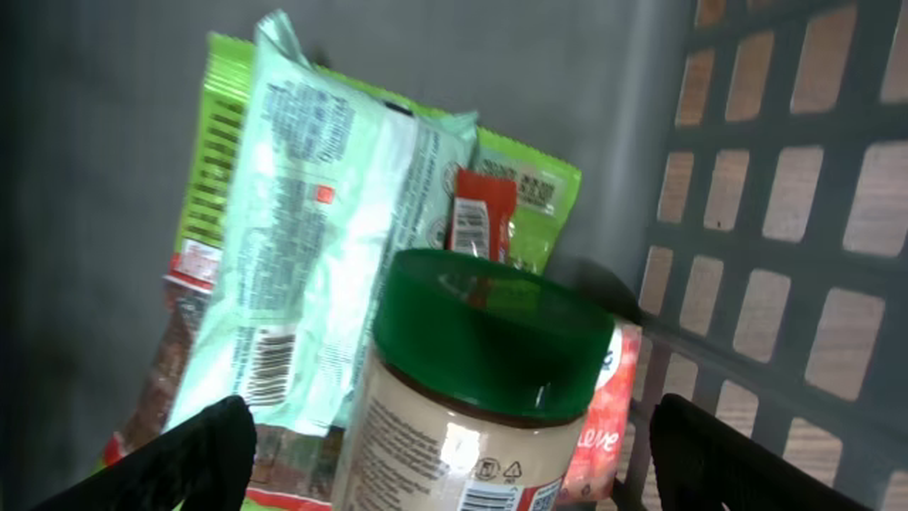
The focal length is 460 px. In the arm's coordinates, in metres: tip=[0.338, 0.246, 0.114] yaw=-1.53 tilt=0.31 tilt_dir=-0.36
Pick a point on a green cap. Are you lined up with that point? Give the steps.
Green cap: at (487, 332)
Where the gripper would land: (444, 392)
Offset right in the picture ~ 0.011 m
Offset up in the picture ~ 0.014 m
Picture right, in the arm's axes = (cos(yaw), sin(yaw)) = (cos(-1.53), sin(-1.53)) = (0.041, -0.999)
Picture up, in the arm's axes = (-sin(yaw), cos(yaw)) = (0.999, 0.041)
Move = offset right * picture right + offset up * picture up = 0.011 * (0.041, -0.999) + 0.014 * (0.999, 0.041) = (0.014, -0.010) m
Goal = tip + move = (0.338, 0.246) + (0.014, -0.010) = (0.352, 0.236) m
Length of the move = sqrt(0.014**2 + (-0.010)**2) = 0.017 m
Lined up (within 0.02 m)? 0.017 < 0.02, so yes
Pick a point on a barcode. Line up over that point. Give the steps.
Barcode: at (471, 213)
Where the gripper would land: (444, 392)
Offset right in the picture ~ 0.016 m
Offset up in the picture ~ 0.036 m
Picture right, in the arm's axes = (cos(yaw), sin(yaw)) = (cos(-1.53), sin(-1.53)) = (0.041, -0.999)
Picture up, in the arm's axes = (-sin(yaw), cos(yaw)) = (0.999, 0.041)
Move = offset right * picture right + offset up * picture up = 0.016 * (0.041, -0.999) + 0.036 * (0.999, 0.041) = (0.037, -0.015) m
Goal = tip + move = (0.338, 0.246) + (0.037, -0.015) = (0.375, 0.231) m
Length of the move = sqrt(0.037**2 + (-0.015)**2) = 0.040 m
Lined up before the move (within 0.02 m)? 0.040 >= 0.02, so no
